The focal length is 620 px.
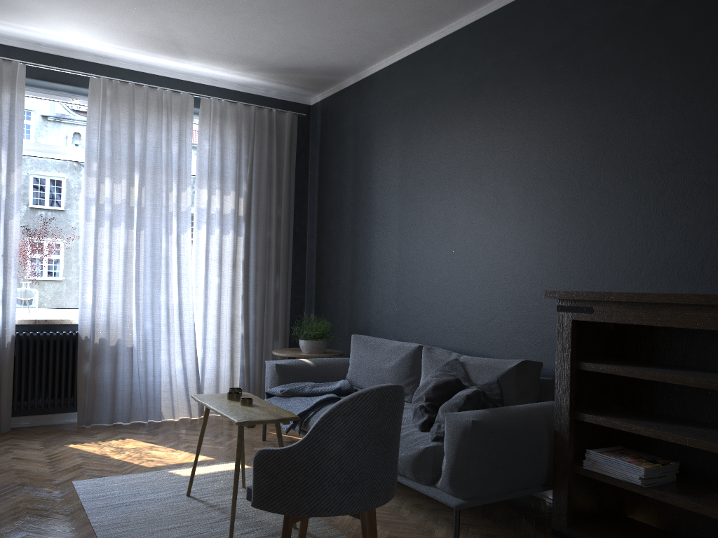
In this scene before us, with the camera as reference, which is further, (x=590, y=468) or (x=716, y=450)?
(x=590, y=468)

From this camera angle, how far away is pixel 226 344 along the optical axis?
551 cm

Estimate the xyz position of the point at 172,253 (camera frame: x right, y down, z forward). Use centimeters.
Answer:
(-156, -22, 521)

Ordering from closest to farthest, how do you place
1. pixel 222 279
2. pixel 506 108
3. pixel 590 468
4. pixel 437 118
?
pixel 590 468
pixel 506 108
pixel 437 118
pixel 222 279

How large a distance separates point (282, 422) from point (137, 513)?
0.93 meters

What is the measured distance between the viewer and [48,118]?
5.13 metres

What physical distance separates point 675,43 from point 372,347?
261cm

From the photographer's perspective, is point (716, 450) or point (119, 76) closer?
point (716, 450)

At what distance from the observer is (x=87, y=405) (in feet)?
16.1

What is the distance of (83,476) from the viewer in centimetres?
366

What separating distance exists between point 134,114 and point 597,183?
367 centimetres

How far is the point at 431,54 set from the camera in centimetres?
451

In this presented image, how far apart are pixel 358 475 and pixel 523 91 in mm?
2574

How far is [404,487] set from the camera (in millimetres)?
3624

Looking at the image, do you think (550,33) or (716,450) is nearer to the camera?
(716,450)

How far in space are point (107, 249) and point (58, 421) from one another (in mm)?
1425

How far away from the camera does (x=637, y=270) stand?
3.04m

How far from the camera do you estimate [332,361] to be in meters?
4.77

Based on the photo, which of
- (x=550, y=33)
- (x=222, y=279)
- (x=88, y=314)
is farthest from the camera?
(x=222, y=279)

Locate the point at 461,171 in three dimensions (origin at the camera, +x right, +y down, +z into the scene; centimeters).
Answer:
(69, -73, 419)

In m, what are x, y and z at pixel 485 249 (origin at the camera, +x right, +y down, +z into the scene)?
(0.81, -0.19, 3.97)

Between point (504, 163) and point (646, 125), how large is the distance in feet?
3.14

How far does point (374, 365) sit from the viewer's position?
431 cm
